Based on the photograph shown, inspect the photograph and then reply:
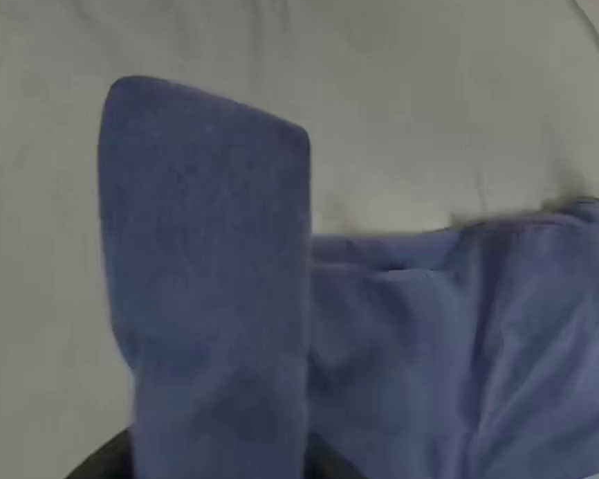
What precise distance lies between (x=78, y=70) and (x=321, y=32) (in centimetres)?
20.4

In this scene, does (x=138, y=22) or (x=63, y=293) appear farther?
(x=138, y=22)

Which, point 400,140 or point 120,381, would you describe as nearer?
point 120,381

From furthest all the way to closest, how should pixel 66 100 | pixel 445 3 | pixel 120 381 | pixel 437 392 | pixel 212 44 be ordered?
pixel 445 3 → pixel 212 44 → pixel 66 100 → pixel 437 392 → pixel 120 381

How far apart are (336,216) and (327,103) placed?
0.090 meters

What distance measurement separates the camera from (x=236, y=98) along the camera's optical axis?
26.1cm

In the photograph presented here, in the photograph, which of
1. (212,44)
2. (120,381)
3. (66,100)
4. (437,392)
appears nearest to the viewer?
(120,381)

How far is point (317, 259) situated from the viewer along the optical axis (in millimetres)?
223

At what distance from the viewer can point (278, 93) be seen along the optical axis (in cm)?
26.9

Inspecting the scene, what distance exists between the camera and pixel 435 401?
203 millimetres

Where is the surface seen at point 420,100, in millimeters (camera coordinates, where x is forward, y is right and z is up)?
(291, 98, 106)

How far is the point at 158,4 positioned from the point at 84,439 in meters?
0.347

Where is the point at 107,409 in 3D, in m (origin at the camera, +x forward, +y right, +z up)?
(0.170, -0.093, -0.088)

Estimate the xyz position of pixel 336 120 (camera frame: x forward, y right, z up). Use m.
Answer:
(0.267, 0.028, 0.082)

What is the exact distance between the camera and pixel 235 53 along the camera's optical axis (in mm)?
281

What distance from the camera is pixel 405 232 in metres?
0.240

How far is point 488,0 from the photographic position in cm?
40.1

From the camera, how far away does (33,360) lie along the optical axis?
17.0 cm

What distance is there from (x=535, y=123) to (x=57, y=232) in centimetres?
38.9

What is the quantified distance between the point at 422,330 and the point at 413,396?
0.036 metres

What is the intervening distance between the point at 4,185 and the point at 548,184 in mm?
404

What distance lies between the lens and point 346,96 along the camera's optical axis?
0.279 m

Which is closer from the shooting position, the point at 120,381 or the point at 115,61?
the point at 120,381
